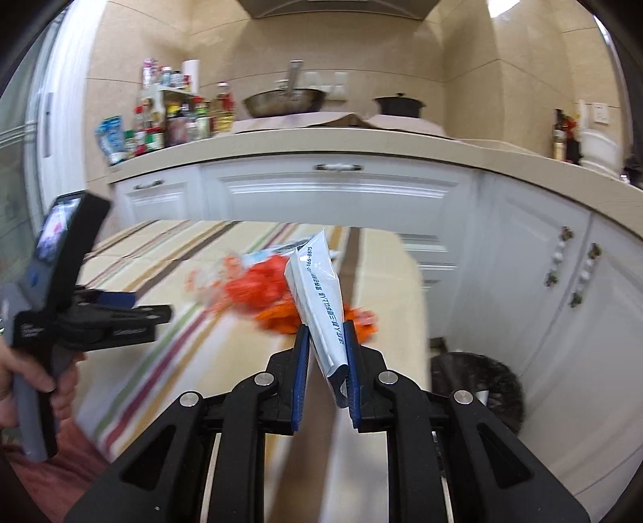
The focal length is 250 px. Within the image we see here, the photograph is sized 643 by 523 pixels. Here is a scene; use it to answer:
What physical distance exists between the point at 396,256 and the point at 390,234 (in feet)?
0.343

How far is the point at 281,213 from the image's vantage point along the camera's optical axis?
655 mm

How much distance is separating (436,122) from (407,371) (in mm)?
1225

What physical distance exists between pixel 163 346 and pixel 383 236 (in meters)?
0.416

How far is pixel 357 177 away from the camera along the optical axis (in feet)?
1.980

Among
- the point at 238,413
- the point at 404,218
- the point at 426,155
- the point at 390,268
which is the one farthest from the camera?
the point at 404,218

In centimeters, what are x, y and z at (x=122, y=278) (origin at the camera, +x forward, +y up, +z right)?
(32.1, -1.4, -35.0)

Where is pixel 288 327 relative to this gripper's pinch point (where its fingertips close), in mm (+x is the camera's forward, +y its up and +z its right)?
(100, -18, -36)

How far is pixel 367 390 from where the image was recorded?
0.247 ft

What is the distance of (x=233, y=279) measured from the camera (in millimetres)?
280

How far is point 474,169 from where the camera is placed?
56.3 centimetres

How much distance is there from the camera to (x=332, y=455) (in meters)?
0.127

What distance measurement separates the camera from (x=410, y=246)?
69.3 cm

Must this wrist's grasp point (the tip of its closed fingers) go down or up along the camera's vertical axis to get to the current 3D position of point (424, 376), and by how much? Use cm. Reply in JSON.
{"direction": "down", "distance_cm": 5.3}

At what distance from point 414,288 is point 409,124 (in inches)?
24.09

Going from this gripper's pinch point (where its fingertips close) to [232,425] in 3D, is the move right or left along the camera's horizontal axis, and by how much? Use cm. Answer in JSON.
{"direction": "left", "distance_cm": 2.7}

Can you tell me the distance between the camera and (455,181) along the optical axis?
586 millimetres

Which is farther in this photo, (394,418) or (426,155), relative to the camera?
(426,155)

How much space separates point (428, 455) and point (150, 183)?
2.776 feet

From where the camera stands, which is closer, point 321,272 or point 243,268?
point 321,272

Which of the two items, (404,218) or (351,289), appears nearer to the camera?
(351,289)

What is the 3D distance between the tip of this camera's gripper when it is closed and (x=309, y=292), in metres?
0.027

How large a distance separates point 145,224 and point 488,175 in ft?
3.323

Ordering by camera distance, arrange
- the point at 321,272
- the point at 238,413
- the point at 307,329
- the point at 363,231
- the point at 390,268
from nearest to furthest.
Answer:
the point at 238,413 < the point at 307,329 < the point at 321,272 < the point at 390,268 < the point at 363,231

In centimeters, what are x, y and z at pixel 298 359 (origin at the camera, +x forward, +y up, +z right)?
(9.2, -3.5, -1.0)

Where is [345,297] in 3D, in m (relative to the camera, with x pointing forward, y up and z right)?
(0.286, -0.032, 0.023)

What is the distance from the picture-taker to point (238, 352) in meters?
0.209
